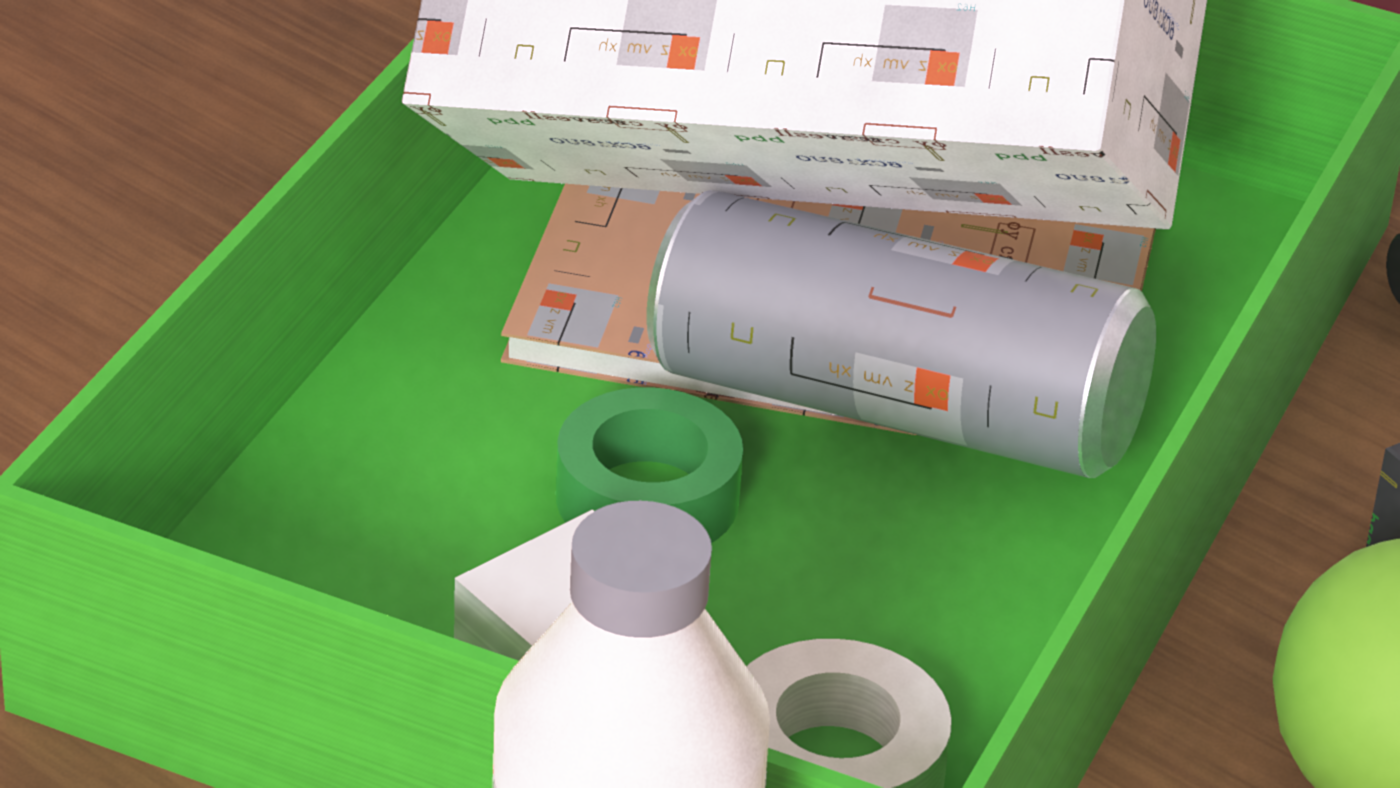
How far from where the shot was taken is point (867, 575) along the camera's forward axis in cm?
111.0

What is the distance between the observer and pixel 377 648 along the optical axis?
38.68 inches

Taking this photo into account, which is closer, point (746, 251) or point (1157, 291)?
point (746, 251)

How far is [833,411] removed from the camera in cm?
112.6

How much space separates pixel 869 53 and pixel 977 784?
21.8cm

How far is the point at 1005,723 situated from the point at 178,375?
258 mm

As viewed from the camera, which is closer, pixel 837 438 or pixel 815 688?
pixel 815 688

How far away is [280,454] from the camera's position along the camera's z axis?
1138mm

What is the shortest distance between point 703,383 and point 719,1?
0.130 m

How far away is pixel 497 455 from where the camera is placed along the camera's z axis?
114.3 cm

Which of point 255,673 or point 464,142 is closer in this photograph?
point 255,673

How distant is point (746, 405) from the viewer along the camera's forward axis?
1166 millimetres

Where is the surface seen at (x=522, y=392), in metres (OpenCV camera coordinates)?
(-0.051, 0.000, 1.165)

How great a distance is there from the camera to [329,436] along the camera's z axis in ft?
3.759

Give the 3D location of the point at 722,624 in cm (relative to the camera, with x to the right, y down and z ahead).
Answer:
(0.6, 6.2, 109.2)

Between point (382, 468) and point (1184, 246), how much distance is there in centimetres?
26.5

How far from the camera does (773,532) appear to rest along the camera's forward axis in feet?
3.683
